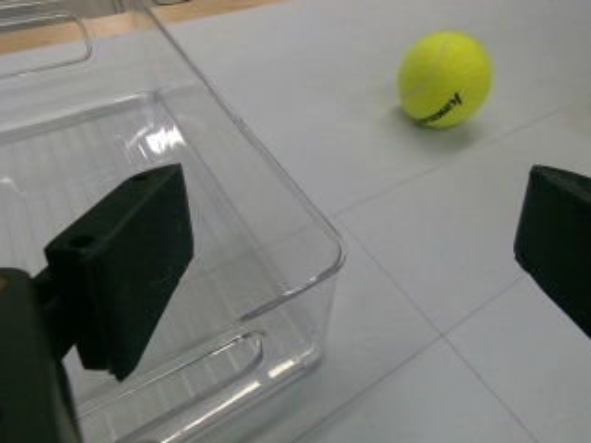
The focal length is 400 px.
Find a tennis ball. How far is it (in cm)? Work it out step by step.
Position in the image: (444, 78)
Opposite edges: (403, 58), (484, 99)
Size in pixels = sqrt((484 - 403)^2 + (99 - 58)^2) = 91 px
True size: about 6.3 cm
Depth = focal length * true size / size in pixels = 400 * 6.3 / 91 = 27.7 cm
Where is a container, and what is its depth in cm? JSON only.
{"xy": [80, 104], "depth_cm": 30.1}
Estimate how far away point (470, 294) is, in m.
0.21
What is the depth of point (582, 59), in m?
0.41
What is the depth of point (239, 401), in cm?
16.5
